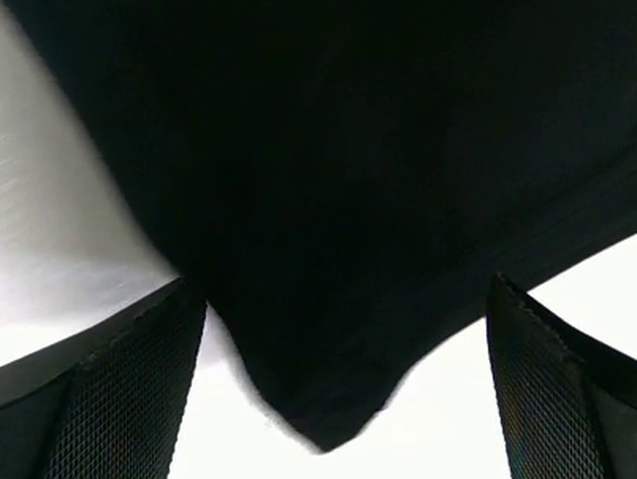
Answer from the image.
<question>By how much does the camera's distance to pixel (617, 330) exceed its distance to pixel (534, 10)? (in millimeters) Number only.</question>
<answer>111</answer>
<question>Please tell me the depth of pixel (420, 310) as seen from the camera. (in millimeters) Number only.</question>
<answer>186</answer>
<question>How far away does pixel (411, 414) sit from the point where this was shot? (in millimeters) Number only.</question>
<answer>232</answer>
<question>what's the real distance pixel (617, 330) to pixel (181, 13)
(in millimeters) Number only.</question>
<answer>212</answer>
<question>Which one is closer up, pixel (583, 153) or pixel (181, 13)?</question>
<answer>pixel (181, 13)</answer>
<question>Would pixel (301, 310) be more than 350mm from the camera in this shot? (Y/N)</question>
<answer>N</answer>
